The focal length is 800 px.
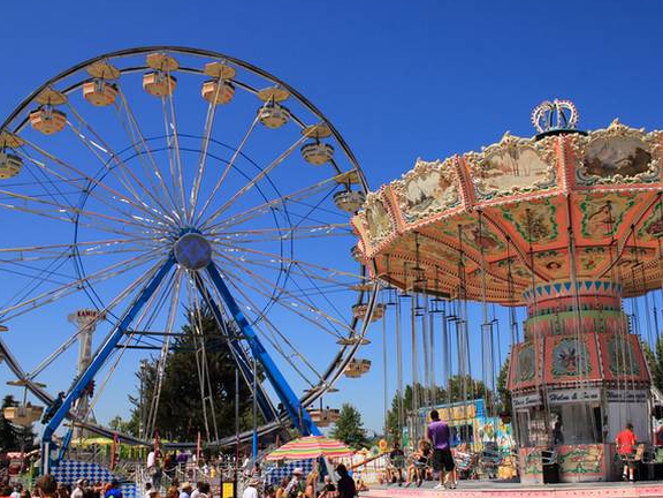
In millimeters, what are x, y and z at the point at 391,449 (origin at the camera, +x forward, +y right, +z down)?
(20955, 1586, 5228)

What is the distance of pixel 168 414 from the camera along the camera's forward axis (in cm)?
3891

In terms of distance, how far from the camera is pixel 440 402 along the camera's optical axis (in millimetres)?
44056

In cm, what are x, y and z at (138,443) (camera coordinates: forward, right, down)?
(2430, -577, 581)

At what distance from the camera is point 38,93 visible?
22.9 metres

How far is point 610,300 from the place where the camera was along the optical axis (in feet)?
49.4

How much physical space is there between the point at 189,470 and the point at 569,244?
13.5 metres

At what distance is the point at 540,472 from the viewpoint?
1321 cm

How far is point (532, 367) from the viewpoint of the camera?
14846mm

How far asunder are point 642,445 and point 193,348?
1501cm

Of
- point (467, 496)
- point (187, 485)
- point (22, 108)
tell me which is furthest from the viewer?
point (22, 108)

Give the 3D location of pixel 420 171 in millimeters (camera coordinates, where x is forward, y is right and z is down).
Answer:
(13025, 1460, -1271)

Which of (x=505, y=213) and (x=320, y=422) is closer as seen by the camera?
(x=505, y=213)

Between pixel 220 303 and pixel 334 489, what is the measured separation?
12005 millimetres

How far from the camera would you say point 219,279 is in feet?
79.8

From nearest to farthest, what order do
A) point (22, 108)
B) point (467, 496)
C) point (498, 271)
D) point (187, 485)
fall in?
1. point (467, 496)
2. point (187, 485)
3. point (498, 271)
4. point (22, 108)

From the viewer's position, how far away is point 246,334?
24.7m

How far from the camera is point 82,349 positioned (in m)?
42.6

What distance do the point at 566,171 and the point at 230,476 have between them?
13489 millimetres

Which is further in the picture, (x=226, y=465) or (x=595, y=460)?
(x=226, y=465)

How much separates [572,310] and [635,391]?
5.98 feet

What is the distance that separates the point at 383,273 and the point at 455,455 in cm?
406
